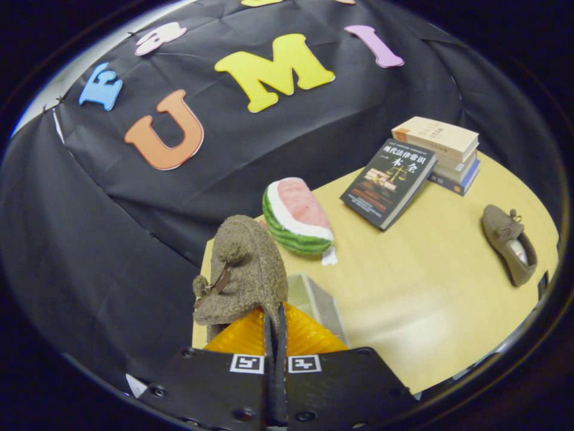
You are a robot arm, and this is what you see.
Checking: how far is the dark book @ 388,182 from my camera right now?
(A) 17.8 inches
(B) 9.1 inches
(A) 17.8 inches
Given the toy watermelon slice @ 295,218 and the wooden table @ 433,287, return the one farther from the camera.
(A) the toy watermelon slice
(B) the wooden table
(A) the toy watermelon slice
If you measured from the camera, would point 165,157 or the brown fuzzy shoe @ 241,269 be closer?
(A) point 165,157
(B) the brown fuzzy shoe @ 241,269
(B) the brown fuzzy shoe @ 241,269
